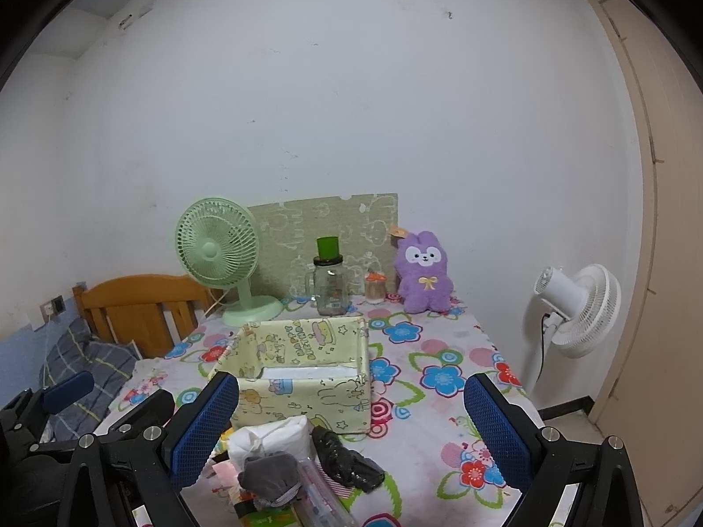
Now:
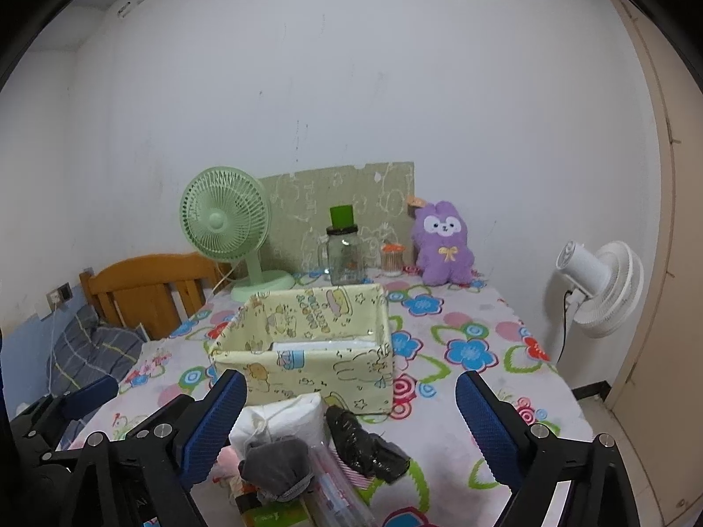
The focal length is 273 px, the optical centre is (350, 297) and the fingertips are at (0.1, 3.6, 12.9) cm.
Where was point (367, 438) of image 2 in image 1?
[346, 454]
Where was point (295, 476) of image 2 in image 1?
[286, 485]
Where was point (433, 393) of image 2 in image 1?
[407, 416]
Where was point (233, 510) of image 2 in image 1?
[232, 515]
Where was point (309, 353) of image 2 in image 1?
[297, 381]
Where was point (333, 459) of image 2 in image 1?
[318, 472]
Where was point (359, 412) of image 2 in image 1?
[341, 432]
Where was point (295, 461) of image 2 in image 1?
[285, 473]
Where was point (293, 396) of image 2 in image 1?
[283, 417]
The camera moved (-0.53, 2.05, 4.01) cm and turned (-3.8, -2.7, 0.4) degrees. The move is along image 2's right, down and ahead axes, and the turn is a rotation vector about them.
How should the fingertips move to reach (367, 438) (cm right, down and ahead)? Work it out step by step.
Same point in image 1: (346, 454)
Lens distortion: too large to triangulate
Depth: about 21.3 cm
Right of the camera: about 1.4 cm
Down from the camera: about 12.2 cm
From the fingertips = (right, down, depth) - fingertips = (1.4, 12.2, 21.3) - (0.1, 3.6, 12.9) = (1.3, 8.6, 8.4) cm
Would the fingertips close on that exact spot? no
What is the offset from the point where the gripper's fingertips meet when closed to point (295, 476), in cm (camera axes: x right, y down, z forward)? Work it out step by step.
Same point in image 1: (286, 485)
Lens distortion: too large to triangulate
Depth: about 17.6 cm
Right of the camera: about -4.3 cm
Down from the camera: about 13.9 cm
From the fingertips = (right, down, depth) - fingertips = (-4.3, 13.9, 17.6) - (0.1, 3.6, 12.9) = (-4.4, 10.3, 4.7) cm
Would the fingertips close on that exact spot? no
